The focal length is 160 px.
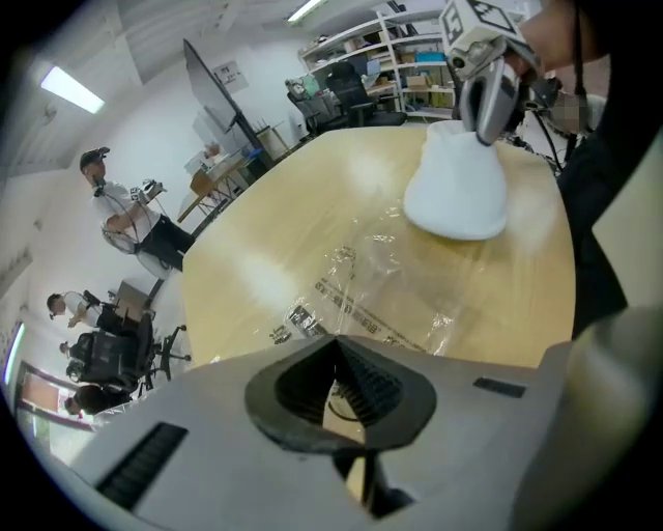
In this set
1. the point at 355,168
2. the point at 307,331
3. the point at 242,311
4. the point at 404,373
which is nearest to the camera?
the point at 404,373

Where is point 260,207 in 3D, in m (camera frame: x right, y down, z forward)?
(-0.146, -0.107, 0.291)

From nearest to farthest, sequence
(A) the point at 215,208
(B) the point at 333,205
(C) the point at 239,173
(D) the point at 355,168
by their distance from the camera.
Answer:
(B) the point at 333,205
(D) the point at 355,168
(C) the point at 239,173
(A) the point at 215,208

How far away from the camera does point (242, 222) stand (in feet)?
0.943

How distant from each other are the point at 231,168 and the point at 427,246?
1.195m

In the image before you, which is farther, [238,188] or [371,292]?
[238,188]

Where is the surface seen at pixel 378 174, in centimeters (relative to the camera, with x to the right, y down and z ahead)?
(7.0, -13.2, 21.8)

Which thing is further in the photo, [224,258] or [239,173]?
[239,173]

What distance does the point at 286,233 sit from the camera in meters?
0.213

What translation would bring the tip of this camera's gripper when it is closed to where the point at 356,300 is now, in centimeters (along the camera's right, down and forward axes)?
(1.3, -1.9, 2.2)

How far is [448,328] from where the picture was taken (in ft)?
0.303

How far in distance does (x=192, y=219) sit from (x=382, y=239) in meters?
3.525

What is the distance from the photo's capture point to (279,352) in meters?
0.074

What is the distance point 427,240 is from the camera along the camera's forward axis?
13.5 cm

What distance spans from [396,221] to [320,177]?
180 millimetres

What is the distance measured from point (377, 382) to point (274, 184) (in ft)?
1.293

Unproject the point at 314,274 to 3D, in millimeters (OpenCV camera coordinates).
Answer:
(-19, 14, 161)

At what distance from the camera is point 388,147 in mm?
258

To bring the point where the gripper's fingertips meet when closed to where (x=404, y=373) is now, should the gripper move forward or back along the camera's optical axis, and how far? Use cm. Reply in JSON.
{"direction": "back", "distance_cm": 4.7}

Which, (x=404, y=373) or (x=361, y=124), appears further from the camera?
(x=361, y=124)

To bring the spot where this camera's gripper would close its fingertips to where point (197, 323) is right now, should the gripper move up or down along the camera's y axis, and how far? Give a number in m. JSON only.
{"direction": "down", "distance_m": 0.042}

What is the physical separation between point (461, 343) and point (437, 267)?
0.063 meters

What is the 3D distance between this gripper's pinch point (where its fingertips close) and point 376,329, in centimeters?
2.6

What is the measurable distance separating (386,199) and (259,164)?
7.695 ft

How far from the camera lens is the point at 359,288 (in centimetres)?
13.7

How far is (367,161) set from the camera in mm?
251

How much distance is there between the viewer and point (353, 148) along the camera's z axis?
0.300 metres
